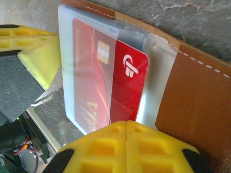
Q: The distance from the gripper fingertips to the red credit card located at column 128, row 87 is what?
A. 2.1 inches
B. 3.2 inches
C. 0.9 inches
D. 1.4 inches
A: C. 0.9 inches
